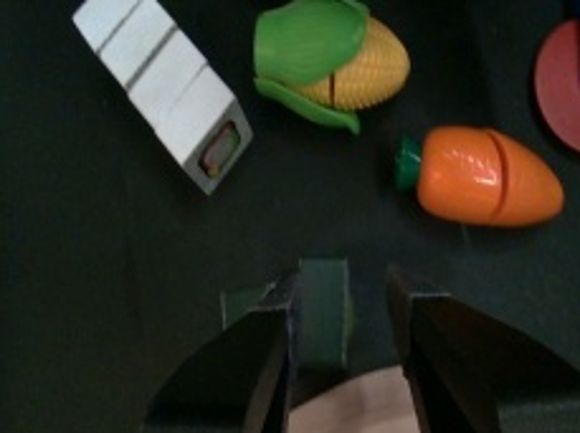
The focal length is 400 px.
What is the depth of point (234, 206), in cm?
21.7
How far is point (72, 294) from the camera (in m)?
0.212
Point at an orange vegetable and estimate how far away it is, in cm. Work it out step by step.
Pixel: (474, 175)
Opposite edges: (397, 170), (559, 182)
Span in the image = √((559 − 397)² + (182 − 170)²) = 162 px
Real span ≈ 7.8 cm
Distance = focal length × real span ÷ span in the image = 400 × 7.8 ÷ 162 = 19.3 cm
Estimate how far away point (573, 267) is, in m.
0.202
